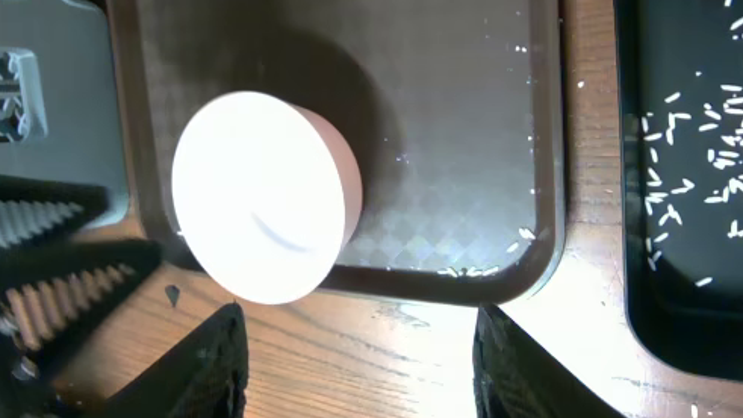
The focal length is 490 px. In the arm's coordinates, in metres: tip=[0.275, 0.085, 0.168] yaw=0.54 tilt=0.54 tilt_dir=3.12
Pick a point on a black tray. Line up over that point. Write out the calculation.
Black tray: pixel (696, 327)
Spot straight below the gripper: (514, 188)
Offset right in the image ≈ 0.082 m
Offset up in the image ≈ -0.055 m
Image right, in the arm's axes = (cos(yaw), sin(yaw)) = (cos(0.54), sin(0.54)) = (0.858, 0.514)
Image up, in the arm's axes = (-sin(yaw), cos(yaw)) = (-0.514, 0.858)
Move = offset right * image right + offset up * image up = 0.082 * (0.858, 0.514) + (-0.055) * (-0.514, 0.858) = (0.099, -0.005) m
New position = tip + move = (0.275, 0.085) + (0.099, -0.005) = (0.374, 0.080) m
Length of the move = sqrt(0.099^2 + (-0.005)^2) = 0.099 m
Already lined up (within 0.02 m)? 0.099 >= 0.02, so no
